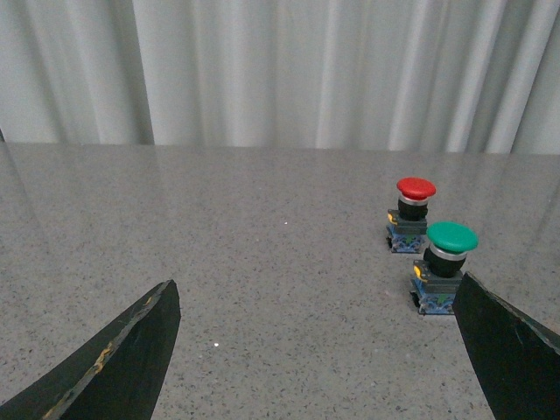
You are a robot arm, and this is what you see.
how much further does the gripper need to advance to be level with the green button
Report lengths in centimeters.
=> I'd say 15.1 centimeters.
